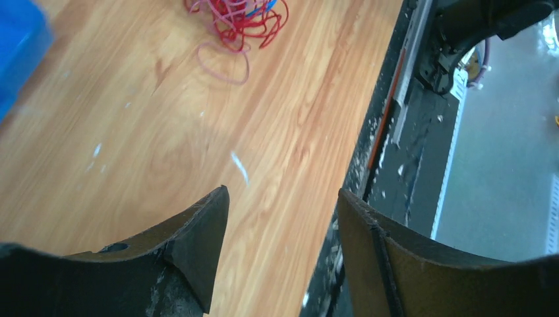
left or right from the fingertips to the blue bin @ (26,34) = left
fingers to the blue bin @ (26,34) forward along the approach axis (meters) = 0.054
